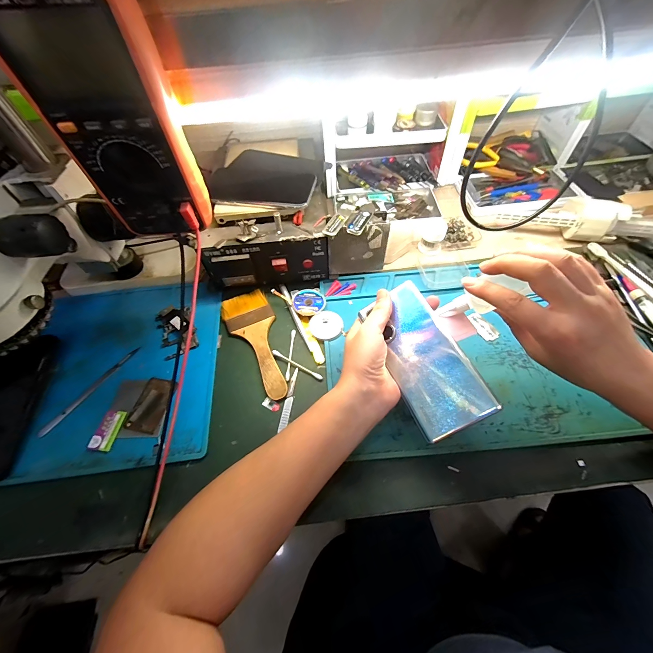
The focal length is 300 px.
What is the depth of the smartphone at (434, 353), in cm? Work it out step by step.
Opposite edges: (390, 291), (477, 421)
Real span parallel to the image plane ≈ 16.1 cm
Span in the image = sqrt((477 - 390)^2 + (421 - 291)^2) = 156 px
Depth = focal length * real span / span in the image = 300 * 16.1 / 156 = 31.0 cm
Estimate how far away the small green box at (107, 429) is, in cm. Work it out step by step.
Opposite edges: (118, 410), (97, 451)
Real span parallel to the image plane ≈ 5.0 cm
Span in the image = sqrt((118 - 97)^2 + (451 - 410)^2) = 46 px
Depth = focal length * real span / span in the image = 300 * 5.0 / 46 = 32.6 cm
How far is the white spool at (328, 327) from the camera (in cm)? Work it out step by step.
Opposite edges: (308, 325), (343, 325)
Real span parallel to the image plane ≈ 4.6 cm
Span in the image = 343 - 308 = 35 px
Depth = focal length * real span / span in the image = 300 * 4.6 / 35 = 39.4 cm
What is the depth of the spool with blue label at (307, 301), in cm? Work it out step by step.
Opposite edges: (292, 302), (326, 302)
Real span parallel to the image plane ≈ 4.6 cm
Span in the image = 326 - 292 = 34 px
Depth = focal length * real span / span in the image = 300 * 4.6 / 34 = 40.6 cm
